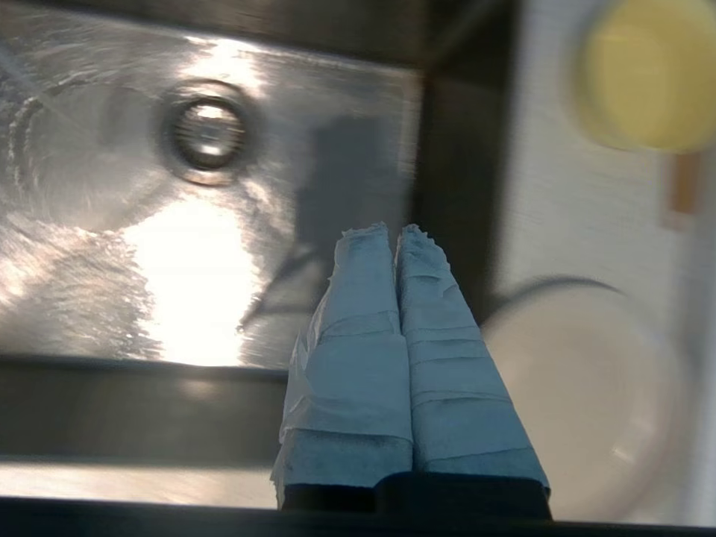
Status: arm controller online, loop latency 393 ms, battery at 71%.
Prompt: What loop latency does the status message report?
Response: 393 ms

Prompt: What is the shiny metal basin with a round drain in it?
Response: It is a stainless steel sink.

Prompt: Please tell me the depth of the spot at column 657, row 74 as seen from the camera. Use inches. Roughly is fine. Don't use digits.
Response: Fifteen inches.

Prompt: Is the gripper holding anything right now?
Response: No, its two wrapped fingers are closed together with nothing visible between them.

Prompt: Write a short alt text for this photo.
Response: A gripper with tape-wrapped fingers reaches over a metal sink beside a pale counter with round dishes on it.

